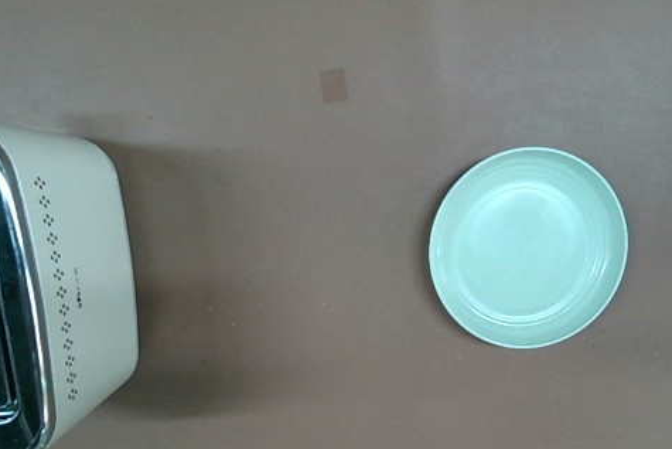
[request] Tell which is farther away: the pale green plate or the toaster.
[reply] pale green plate
[request] How wide is the pale green plate, so I know how far to open the claw in centimetres? A rough figure will do. Just the number.
[reply] 20
